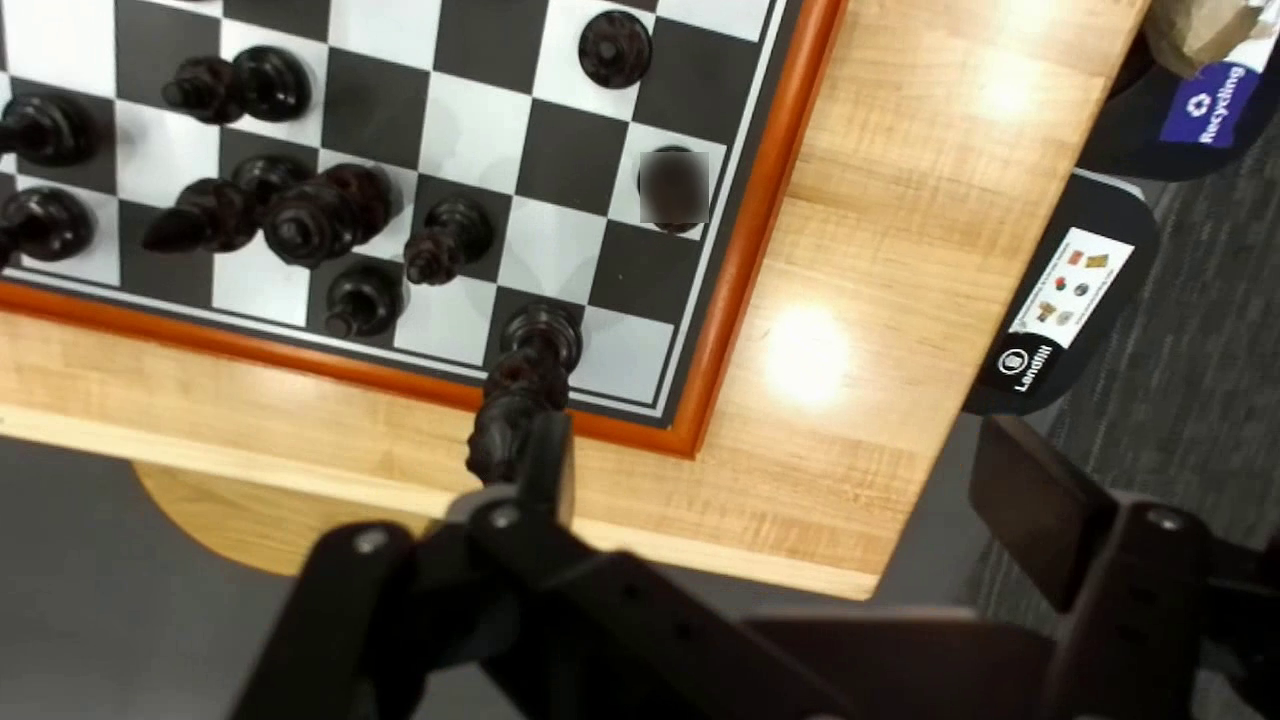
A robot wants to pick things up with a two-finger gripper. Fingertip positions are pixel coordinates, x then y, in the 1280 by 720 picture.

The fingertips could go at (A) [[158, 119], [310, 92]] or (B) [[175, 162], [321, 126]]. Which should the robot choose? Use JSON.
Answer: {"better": "A", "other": "slips"}

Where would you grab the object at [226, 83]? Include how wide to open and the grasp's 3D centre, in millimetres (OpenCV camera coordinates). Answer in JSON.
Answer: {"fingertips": [[173, 31], [277, 140]], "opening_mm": 44, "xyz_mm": [-141, -93, 250]}

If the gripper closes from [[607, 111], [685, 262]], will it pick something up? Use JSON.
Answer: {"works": true}

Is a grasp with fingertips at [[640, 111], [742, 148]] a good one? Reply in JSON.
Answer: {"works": false, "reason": "slips"}

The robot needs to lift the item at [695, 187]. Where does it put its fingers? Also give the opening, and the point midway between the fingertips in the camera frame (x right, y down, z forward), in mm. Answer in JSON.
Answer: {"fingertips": [[612, 178], [732, 182]], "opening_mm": 46, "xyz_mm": [12, -69, 282]}

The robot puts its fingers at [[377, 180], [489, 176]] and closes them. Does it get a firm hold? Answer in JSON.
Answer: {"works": false, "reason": "misses"}

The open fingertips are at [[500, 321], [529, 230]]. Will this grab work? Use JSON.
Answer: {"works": false, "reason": "misses"}

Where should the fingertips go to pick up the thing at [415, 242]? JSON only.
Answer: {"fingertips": [[414, 181], [468, 311]]}

